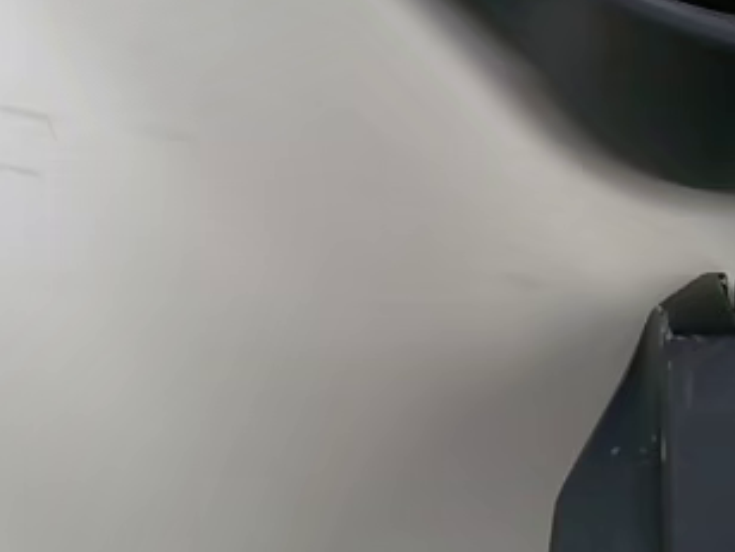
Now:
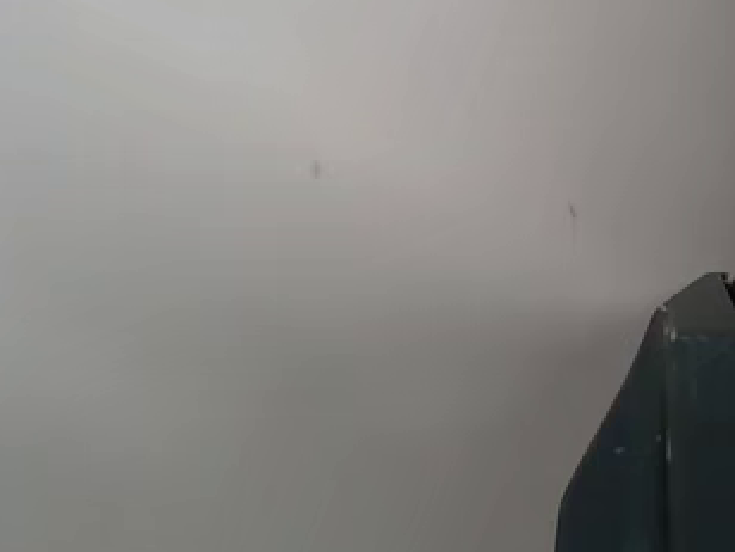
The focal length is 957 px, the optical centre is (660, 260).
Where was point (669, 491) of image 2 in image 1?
on the gripper
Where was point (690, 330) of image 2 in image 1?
on the gripper
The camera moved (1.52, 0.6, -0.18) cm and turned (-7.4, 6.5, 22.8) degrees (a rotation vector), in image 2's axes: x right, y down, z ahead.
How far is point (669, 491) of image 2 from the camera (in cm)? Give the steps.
In image 1: it moves with the camera, so can't triangulate
Depth ~ 6.2 cm
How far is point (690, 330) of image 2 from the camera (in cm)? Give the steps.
In image 1: it moves with the camera, so can't triangulate
Depth ~ 7.5 cm
